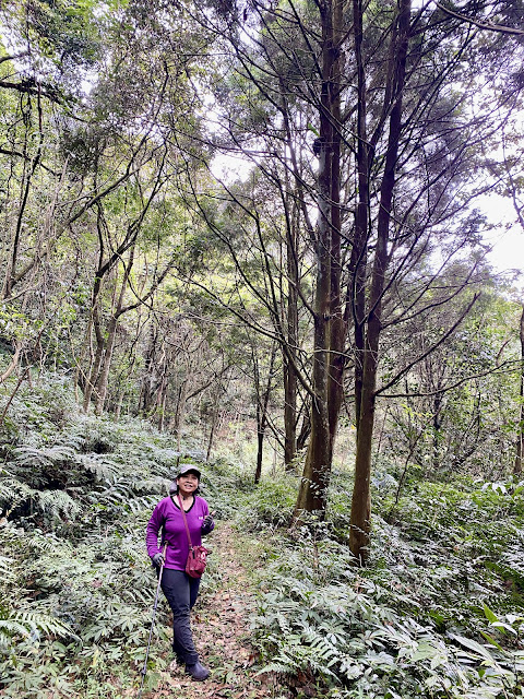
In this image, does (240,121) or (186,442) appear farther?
(186,442)

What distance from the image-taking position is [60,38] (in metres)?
6.92

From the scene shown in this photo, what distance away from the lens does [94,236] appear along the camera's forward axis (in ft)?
35.2

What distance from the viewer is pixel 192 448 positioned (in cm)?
1347

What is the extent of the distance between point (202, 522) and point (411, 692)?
2.20 m

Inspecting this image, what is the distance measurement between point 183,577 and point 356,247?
4.42 metres

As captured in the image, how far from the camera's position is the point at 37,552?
4168 mm

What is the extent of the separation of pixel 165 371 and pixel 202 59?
8.36 m

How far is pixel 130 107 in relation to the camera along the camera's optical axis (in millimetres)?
7715

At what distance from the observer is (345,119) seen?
6.39 meters

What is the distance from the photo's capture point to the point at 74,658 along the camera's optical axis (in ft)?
10.7

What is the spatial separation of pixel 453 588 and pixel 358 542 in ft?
3.48

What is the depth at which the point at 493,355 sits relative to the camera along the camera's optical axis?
9.11 meters

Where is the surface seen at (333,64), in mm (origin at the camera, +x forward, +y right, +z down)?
(6148, 1157, -4602)

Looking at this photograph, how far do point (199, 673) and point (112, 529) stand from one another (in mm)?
2399

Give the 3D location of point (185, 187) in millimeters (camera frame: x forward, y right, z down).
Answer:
(9500, -1924, -4053)

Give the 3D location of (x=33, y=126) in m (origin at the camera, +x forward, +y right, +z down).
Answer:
(7.28, -4.38, -4.28)

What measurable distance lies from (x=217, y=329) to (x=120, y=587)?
825 centimetres

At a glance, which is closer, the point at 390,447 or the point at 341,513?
the point at 341,513

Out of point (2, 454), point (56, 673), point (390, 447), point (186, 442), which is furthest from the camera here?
point (186, 442)

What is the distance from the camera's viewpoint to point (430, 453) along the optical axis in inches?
359

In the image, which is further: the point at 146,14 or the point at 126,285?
the point at 126,285

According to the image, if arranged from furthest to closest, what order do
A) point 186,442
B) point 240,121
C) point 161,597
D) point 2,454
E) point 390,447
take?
point 186,442, point 390,447, point 240,121, point 2,454, point 161,597
